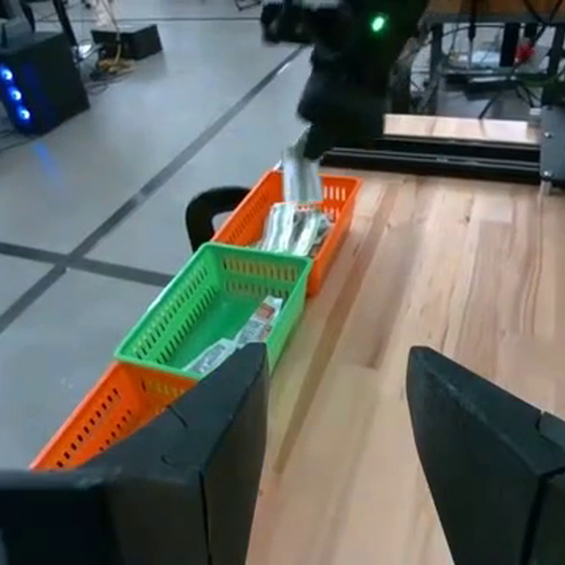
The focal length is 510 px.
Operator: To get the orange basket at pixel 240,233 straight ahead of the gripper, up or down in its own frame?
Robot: Shift down.
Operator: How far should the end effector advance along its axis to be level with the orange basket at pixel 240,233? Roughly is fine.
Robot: I'd say 42cm.
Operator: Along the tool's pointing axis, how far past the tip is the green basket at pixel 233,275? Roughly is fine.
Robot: Around 37cm to go.
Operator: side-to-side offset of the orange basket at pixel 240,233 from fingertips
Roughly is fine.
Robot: From here, 7cm left.
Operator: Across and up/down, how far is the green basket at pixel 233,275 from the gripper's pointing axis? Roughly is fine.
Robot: The gripper should go 8cm left and 10cm down.
